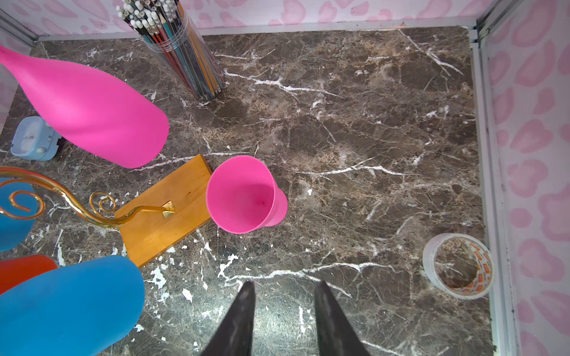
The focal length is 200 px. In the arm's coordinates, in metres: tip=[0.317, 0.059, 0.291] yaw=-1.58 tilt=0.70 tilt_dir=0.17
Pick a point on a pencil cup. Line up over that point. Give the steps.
Pencil cup: pixel (181, 49)
Spot straight below the gripper: (304, 243)
Offset right in the picture ~ -0.190 m
Offset up in the picture ~ 0.298 m
Picture right, in the arm's axes = (cos(yaw), sin(yaw)) = (cos(-1.58), sin(-1.58)) = (-0.009, -1.000)
Picture up, in the arm's axes = (-sin(yaw), cos(yaw)) = (1.000, -0.009)
Move = offset right * picture right + offset up * picture up = -0.190 * (-0.009, -1.000) + 0.298 * (1.000, -0.009) = (0.300, 0.187) m
Target = tip + move = (0.317, 0.059) + (0.300, 0.187) = (0.617, 0.246) m
Distance to move = sqrt(0.300**2 + 0.187**2) = 0.354 m
Lined up before moving (within 0.02 m)? 0.354 >= 0.02, so no
